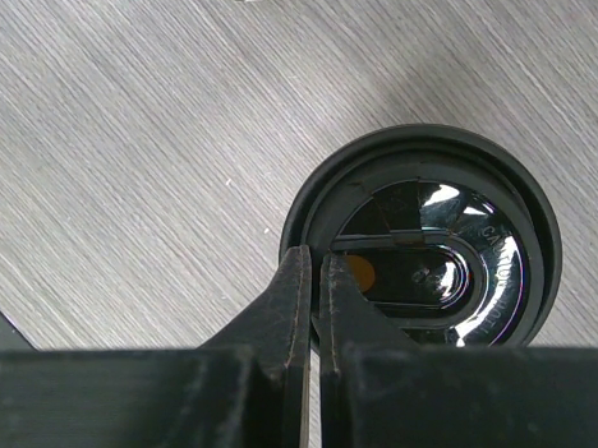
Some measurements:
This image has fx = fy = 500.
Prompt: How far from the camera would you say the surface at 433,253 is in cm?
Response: 14.5 cm

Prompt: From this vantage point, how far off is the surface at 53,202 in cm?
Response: 30.5 cm

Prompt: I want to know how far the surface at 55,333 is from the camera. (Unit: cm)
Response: 32.7 cm

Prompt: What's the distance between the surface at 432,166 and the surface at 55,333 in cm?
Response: 28.3 cm

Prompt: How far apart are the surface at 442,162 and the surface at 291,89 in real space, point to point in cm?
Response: 14.2 cm

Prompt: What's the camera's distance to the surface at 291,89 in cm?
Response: 26.3 cm

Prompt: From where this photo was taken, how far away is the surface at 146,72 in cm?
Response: 27.5 cm

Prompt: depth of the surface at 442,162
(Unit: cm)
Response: 13.9 cm

